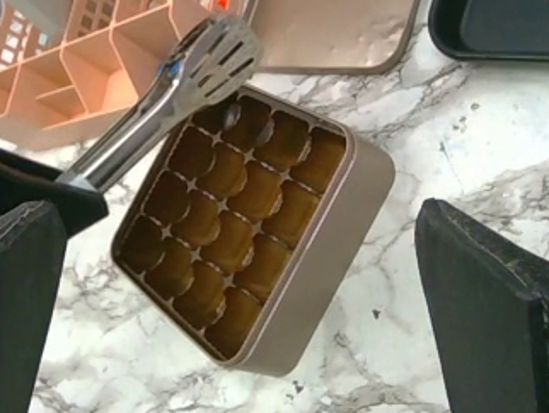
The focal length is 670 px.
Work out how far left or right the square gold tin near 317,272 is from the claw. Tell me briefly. Probably 0.044 m to the right.
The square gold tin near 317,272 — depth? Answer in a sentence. I'd estimate 0.458 m.
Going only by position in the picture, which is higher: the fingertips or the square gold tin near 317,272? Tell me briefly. The fingertips are higher in the picture.
